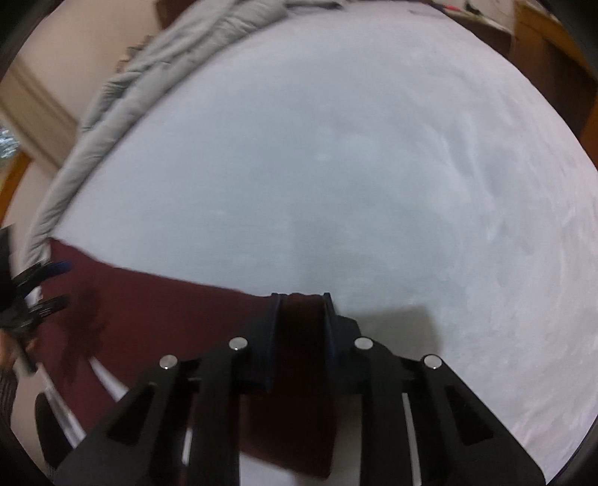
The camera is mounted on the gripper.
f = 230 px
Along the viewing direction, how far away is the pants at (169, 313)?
166 millimetres.
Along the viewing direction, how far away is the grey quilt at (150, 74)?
495 millimetres.
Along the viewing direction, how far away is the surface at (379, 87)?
234 millimetres.
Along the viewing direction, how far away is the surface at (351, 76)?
266 millimetres.
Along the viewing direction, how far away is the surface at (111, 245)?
290 millimetres.
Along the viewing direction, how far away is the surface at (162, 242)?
237 millimetres.
